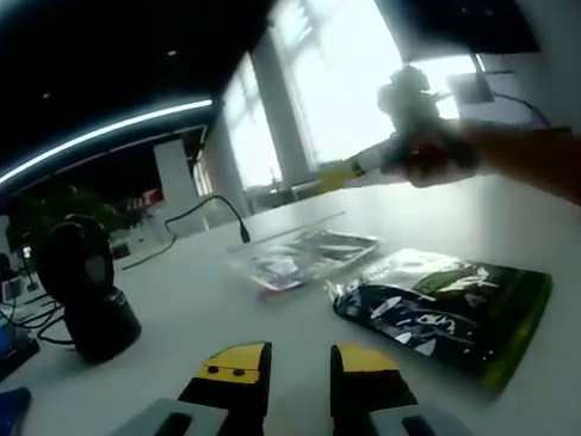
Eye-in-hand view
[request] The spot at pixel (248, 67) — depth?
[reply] ~2.873 metres
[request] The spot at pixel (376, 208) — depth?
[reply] ~0.555 metres
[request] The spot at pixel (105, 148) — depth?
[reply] ~3.575 metres
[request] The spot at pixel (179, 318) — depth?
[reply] ~0.242 metres
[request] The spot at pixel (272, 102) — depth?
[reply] ~2.607 metres
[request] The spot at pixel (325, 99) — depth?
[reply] ~1.915 metres
